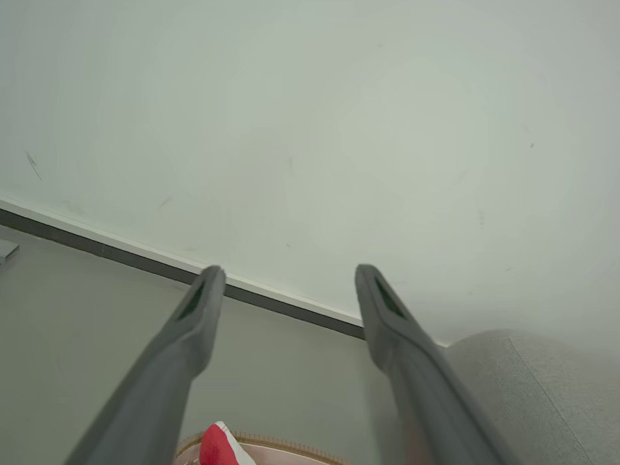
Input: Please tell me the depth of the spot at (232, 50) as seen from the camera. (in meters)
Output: approx. 0.542 m
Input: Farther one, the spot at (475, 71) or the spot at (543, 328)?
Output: the spot at (543, 328)
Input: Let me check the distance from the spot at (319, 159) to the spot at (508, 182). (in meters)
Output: approx. 0.395 m
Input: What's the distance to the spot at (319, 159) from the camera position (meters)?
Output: approx. 0.650 m
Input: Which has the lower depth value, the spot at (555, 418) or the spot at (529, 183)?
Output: the spot at (555, 418)
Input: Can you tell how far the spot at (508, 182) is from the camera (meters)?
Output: approx. 0.701 m
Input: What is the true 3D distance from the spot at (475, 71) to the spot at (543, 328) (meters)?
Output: approx. 0.753 m
